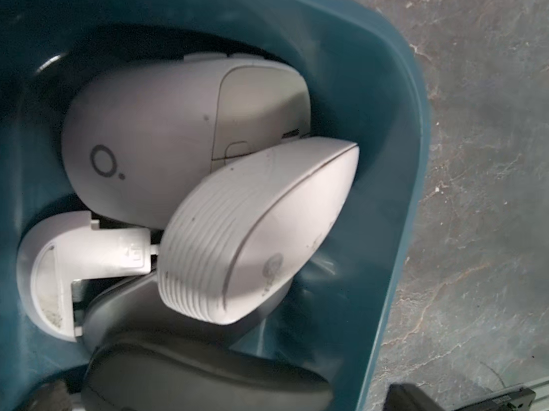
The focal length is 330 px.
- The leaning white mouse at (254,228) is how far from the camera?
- 10.2 cm
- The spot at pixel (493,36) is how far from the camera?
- 26.5 cm
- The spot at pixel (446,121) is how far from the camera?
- 26.0 cm
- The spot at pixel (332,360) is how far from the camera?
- 17.6 cm
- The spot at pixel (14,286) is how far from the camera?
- 12.0 cm
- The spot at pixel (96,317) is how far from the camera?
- 12.8 cm
